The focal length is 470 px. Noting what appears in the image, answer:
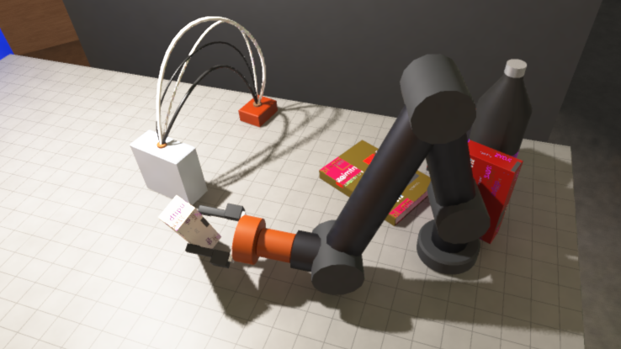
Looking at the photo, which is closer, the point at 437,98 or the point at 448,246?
the point at 437,98

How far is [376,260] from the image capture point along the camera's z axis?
839 millimetres

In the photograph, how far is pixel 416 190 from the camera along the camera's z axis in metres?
0.932

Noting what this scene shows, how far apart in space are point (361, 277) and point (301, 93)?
0.962 metres

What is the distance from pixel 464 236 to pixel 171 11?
1225 millimetres

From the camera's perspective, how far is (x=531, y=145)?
1.052 meters

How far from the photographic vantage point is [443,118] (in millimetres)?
588

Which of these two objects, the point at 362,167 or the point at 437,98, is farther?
the point at 362,167

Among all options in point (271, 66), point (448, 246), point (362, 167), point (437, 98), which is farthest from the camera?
point (271, 66)

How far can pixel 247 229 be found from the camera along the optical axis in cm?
74.6

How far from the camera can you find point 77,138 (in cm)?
115.5

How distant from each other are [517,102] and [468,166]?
0.507 feet

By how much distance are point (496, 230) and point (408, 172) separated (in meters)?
0.298

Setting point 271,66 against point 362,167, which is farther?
point 271,66

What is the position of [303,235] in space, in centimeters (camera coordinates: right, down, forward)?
(-1.1, 9.8, 74.9)

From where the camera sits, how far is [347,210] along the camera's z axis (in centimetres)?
70.0

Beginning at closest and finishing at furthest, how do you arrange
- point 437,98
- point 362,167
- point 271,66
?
1. point 437,98
2. point 362,167
3. point 271,66

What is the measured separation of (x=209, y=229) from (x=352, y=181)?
31.3 cm

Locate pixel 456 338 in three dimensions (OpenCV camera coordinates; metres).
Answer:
(0.230, 0.258, 0.718)

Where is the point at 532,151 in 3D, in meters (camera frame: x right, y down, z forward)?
(0.501, -0.052, 1.037)

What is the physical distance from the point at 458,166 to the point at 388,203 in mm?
113

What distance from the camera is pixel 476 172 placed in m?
0.779

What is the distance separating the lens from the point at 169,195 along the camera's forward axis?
0.978 m
